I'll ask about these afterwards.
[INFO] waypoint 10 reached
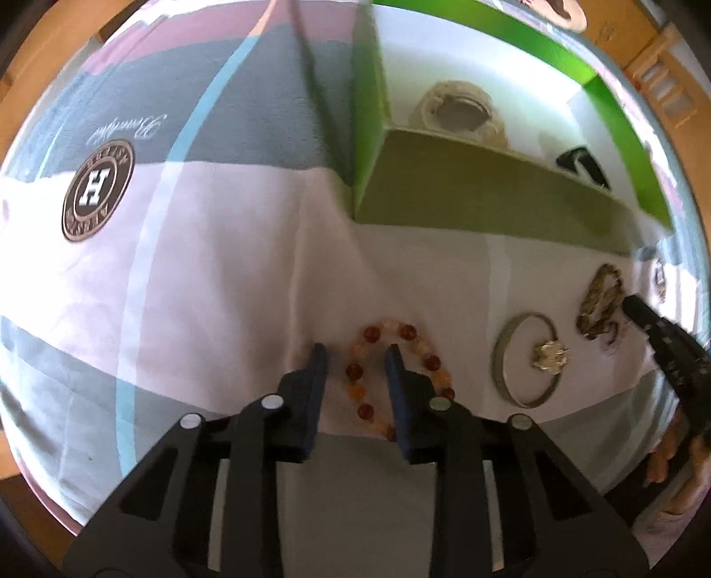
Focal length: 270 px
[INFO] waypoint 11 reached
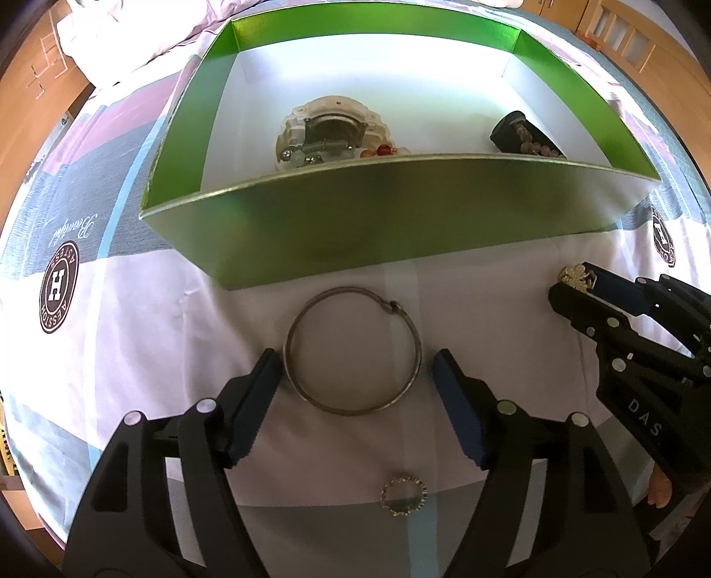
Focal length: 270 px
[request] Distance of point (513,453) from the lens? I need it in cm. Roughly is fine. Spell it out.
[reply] five centimetres
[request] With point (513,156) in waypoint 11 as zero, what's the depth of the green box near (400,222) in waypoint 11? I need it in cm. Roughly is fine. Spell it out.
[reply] three centimetres
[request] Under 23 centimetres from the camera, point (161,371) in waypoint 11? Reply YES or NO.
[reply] YES
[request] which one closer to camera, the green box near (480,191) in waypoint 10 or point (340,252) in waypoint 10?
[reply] the green box near (480,191) in waypoint 10
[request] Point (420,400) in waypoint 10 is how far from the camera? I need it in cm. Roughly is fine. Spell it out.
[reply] eight centimetres
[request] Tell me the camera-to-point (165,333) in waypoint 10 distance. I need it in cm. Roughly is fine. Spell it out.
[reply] eleven centimetres
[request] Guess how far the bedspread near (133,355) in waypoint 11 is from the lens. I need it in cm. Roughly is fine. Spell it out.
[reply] eleven centimetres
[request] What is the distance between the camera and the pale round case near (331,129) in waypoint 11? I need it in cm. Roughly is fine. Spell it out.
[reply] thirteen centimetres
